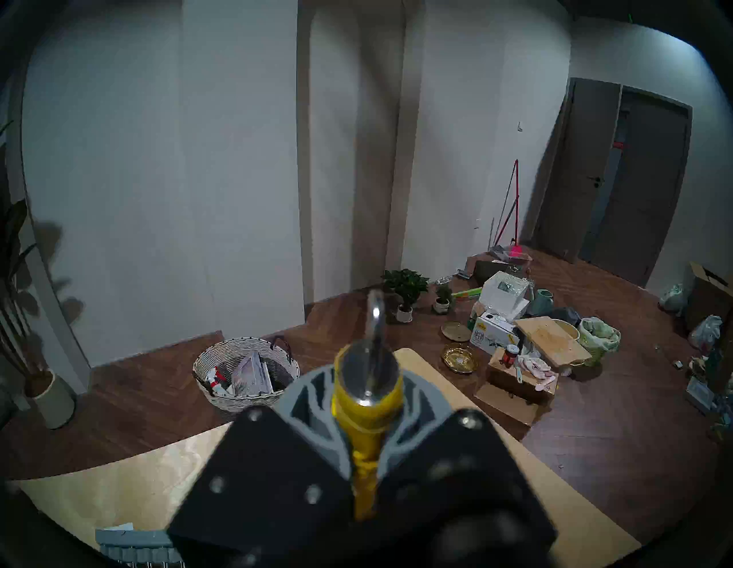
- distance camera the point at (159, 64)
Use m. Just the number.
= 0.95
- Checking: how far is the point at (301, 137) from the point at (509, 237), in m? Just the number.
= 2.71
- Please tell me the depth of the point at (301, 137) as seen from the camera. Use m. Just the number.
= 1.48
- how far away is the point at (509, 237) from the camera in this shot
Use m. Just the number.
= 3.20
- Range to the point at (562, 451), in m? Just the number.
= 1.08
